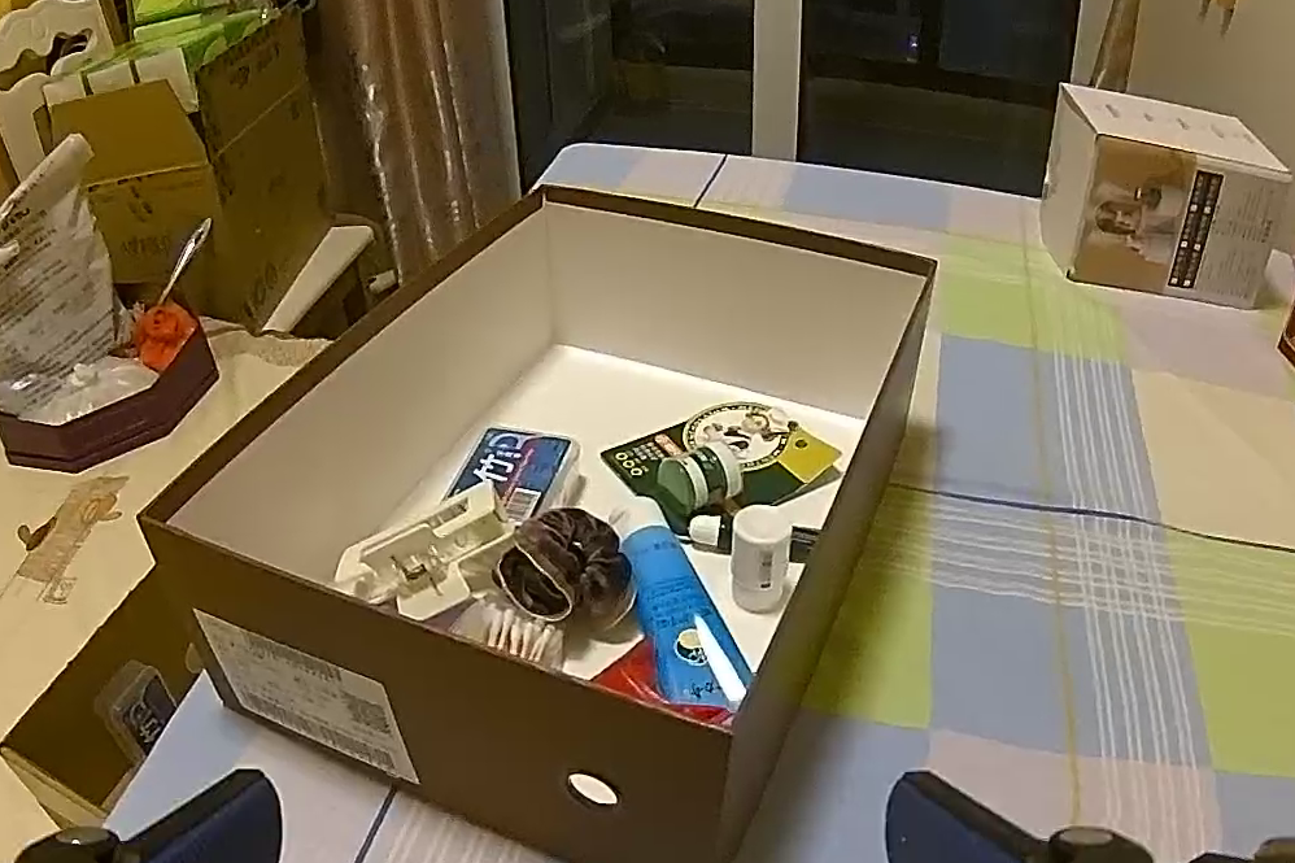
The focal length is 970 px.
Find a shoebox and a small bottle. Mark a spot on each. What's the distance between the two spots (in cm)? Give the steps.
Shoebox: at (478, 719), depth ≈ 32.8 cm
Small bottle: at (763, 557), depth ≈ 44.4 cm
Difference across the image ≈ 13.1 cm
Depth difference = 44.4 - 32.8 = 11.6 cm
Straight-line distance = √(difference across the image² + depth difference²) = √(13.1² + 11.6²) = 17.5 cm
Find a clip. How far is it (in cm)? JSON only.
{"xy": [432, 550], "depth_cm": 44.1}
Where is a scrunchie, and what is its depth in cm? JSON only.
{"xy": [562, 570], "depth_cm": 43.2}
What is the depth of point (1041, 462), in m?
0.55
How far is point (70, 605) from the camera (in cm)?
88.7
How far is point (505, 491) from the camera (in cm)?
49.5
